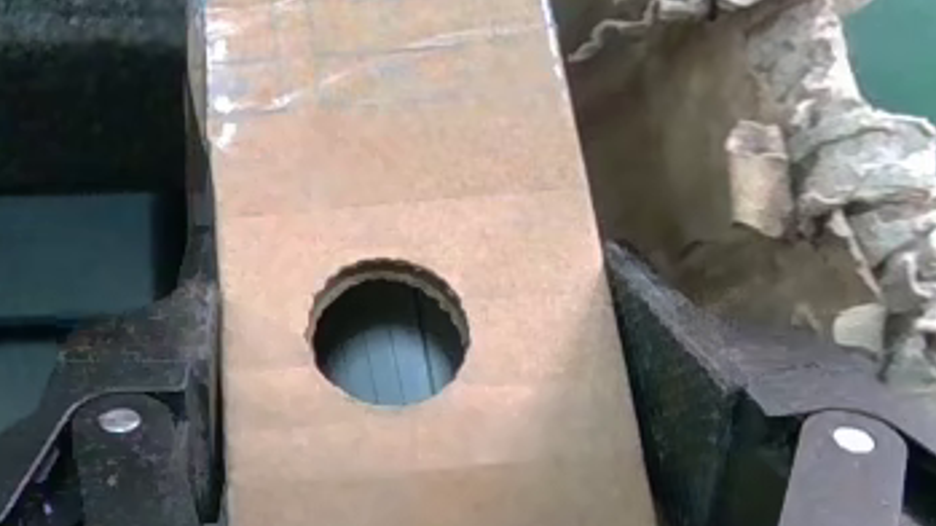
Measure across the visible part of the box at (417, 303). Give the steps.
True span: about 4.7 cm
Endpoints: (224, 324), (605, 284)
Apparent span = sqrt((605 - 224)^2 + (324 - 284)^2) = 383 px
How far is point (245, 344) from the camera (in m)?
0.139
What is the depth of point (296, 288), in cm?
14.3
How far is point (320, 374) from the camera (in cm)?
13.8
